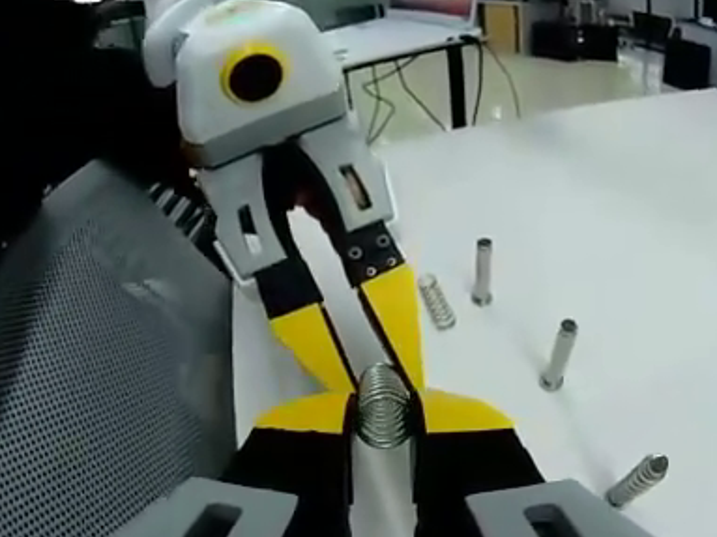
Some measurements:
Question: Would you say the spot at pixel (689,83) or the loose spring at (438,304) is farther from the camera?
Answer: the spot at pixel (689,83)

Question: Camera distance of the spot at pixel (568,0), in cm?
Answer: roughly 358.6 centimeters

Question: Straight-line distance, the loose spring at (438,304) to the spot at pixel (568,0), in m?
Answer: roughly 5.293 meters

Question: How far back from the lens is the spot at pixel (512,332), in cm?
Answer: roughly 28.1 centimeters

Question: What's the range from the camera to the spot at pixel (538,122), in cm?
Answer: roughly 58.1 centimeters

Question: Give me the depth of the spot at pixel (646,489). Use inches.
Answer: roughly 5.2 inches

